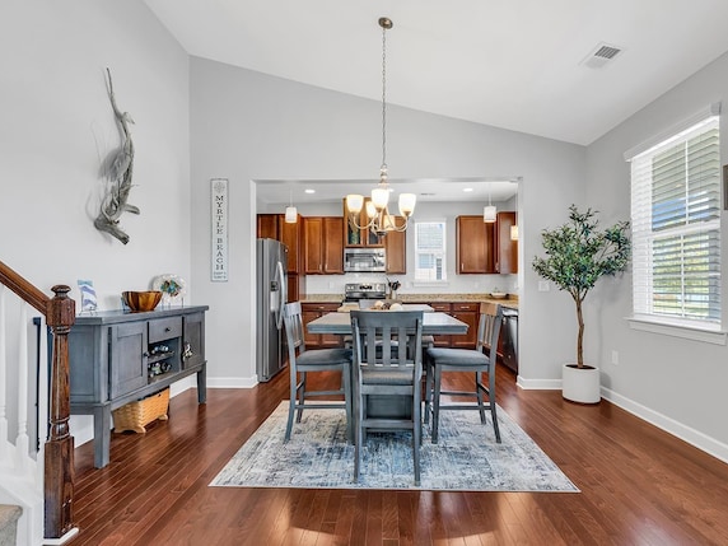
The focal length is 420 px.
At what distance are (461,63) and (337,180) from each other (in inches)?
64.9

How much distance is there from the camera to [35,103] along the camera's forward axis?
2.56 metres

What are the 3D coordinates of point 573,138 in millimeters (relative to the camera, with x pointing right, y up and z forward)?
(2121, 1365, 4206)

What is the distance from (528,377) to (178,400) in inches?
139

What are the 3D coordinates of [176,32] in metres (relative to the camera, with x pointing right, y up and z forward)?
(-1.82, 2.34, 4.10)

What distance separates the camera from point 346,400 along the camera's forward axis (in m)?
2.87

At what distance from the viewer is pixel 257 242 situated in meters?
4.73

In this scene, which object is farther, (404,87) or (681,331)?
(404,87)

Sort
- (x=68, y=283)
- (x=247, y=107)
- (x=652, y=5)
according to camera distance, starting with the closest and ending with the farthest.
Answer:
(x=652, y=5)
(x=68, y=283)
(x=247, y=107)

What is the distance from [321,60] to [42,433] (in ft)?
11.6

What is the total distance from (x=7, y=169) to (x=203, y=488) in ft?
6.79

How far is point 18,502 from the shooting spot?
1.74 metres

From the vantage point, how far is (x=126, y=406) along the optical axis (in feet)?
10.2

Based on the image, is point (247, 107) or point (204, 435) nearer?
point (204, 435)

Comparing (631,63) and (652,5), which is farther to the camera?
(631,63)

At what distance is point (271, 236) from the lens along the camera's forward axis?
22.4 feet

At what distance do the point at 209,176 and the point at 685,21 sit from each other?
4116 millimetres

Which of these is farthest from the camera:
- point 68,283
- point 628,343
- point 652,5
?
point 628,343

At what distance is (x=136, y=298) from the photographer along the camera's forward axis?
313cm

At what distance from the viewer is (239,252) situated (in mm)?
4494

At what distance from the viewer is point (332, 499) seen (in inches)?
84.4

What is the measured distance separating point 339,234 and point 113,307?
163 inches

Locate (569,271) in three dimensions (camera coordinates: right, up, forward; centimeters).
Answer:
(184, 1, 372)
